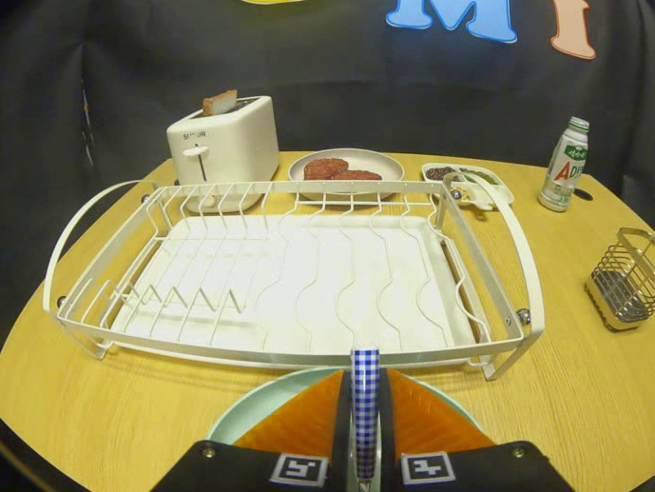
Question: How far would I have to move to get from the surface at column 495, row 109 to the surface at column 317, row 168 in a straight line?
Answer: approximately 540 millimeters

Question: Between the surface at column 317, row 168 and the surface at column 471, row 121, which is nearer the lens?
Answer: the surface at column 317, row 168

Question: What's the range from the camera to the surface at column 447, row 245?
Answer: approximately 362 millimeters

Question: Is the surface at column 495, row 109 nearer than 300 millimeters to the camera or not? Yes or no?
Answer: no

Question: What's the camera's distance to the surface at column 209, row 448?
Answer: approximately 68 millimeters

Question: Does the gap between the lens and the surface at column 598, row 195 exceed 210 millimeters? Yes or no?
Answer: yes

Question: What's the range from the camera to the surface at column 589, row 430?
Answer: approximately 146 millimeters

